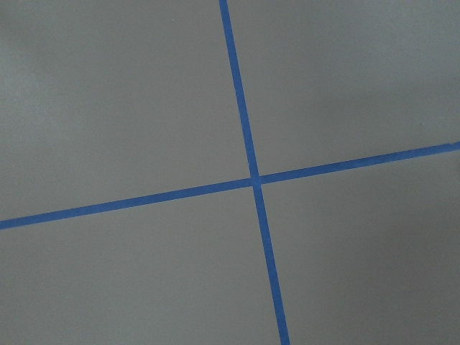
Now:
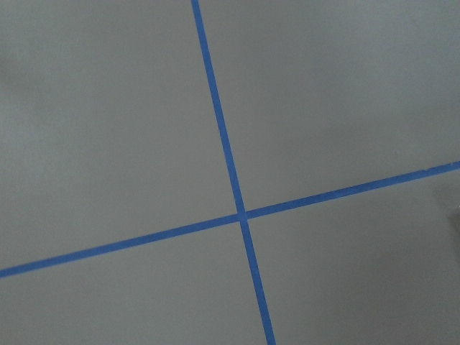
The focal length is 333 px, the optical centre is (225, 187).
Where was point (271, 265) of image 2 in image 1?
[283, 233]
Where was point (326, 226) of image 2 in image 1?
[343, 196]
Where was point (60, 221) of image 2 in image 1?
[60, 175]
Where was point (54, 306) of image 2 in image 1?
[50, 265]
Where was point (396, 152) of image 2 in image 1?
[421, 123]
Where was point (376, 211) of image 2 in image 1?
[396, 184]
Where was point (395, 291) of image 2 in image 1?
[410, 268]
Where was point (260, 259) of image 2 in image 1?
[272, 227]
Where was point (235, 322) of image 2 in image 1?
[241, 290]
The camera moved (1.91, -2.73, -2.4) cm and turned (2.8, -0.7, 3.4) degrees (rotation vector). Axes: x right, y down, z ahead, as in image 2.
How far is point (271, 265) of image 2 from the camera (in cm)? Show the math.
Same point in image 1: (283, 233)
Lens distortion: small
With the camera's turn undone = (283, 233) rotated by (-2.8, 0.7, -3.4) degrees = (291, 246)
Disparity in x = 291 - 271 = 20 px
Pixels from centre = 291 - 225 = 66 px
Depth = (focal length * move right - pixels from centre * move ahead) / disparity = (333 * 1.91 - 66 * (-2.4)) / 20 = (636.03 - (-158.4)) / 20 = 794.43 / 20 = 39.7 cm
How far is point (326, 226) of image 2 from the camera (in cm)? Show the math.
Same point in image 1: (343, 196)
Lens distortion: small
With the camera's turn undone = (343, 196) rotated by (-2.8, 0.7, -3.4) degrees = (349, 205)
Disparity in x = 349 - 326 = 23 px
Pixels from centre = 349 - 225 = 124 px
Depth = (focal length * move right - pixels from centre * move ahead) / disparity = (333 * 1.91 - 124 * (-2.4)) / 23 = (636.03 - (-297.6)) / 23 = 933.63 / 23 = 40.6 cm
